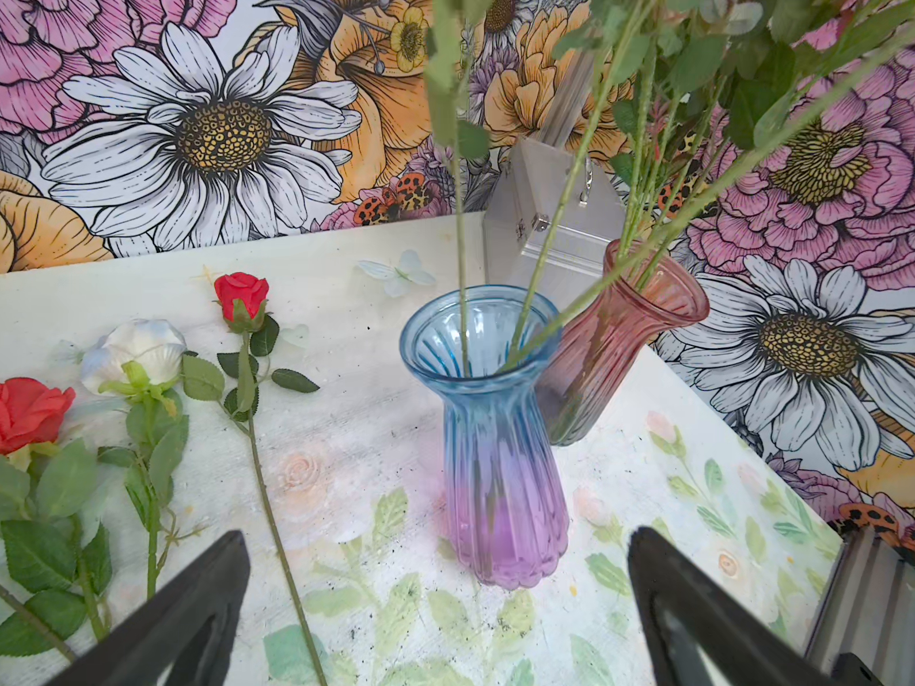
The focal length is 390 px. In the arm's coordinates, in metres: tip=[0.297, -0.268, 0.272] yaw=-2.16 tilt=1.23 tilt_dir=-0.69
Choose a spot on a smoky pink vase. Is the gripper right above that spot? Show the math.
Smoky pink vase: at (626, 317)
Spot straight below the gripper: (343, 660)
Error right in the image ≈ 0.189 m
Error up in the image ≈ 0.209 m
Image right, in the arm's axes = (cos(yaw), sin(yaw)) = (cos(-2.16), sin(-2.16)) = (-0.556, -0.831)
Image up, in the arm's axes = (-sin(yaw), cos(yaw)) = (0.831, -0.556)
Move = error right × image right + error up × image up = 0.189 × (-0.556, -0.831) + 0.209 × (0.831, -0.556) = (0.069, -0.273) m
Target = tip + move = (0.297, -0.268) + (0.069, -0.273) = (0.366, -0.541) m
Length of the move = √(0.069² + (-0.273)²) = 0.282 m
Lined up (within 0.02 m)? 0.282 ≥ 0.02, so no
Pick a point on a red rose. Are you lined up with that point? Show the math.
Red rose: at (238, 286)
Spot straight below the gripper: (343, 660)
Error right in the image ≈ -0.164 m
Error up in the image ≈ 0.291 m
Image right, in the arm's axes = (cos(yaw), sin(yaw)) = (cos(-2.16), sin(-2.16)) = (-0.556, -0.831)
Image up, in the arm's axes = (-sin(yaw), cos(yaw)) = (0.831, -0.556)
Move = error right × image right + error up × image up = -0.164 × (-0.556, -0.831) + 0.291 × (0.831, -0.556) = (0.333, -0.026) m
Target = tip + move = (0.297, -0.268) + (0.333, -0.026) = (0.630, -0.294) m
Length of the move = √(0.333² + (-0.026)²) = 0.334 m
Lined up (within 0.02 m)? 0.334 ≥ 0.02, so no
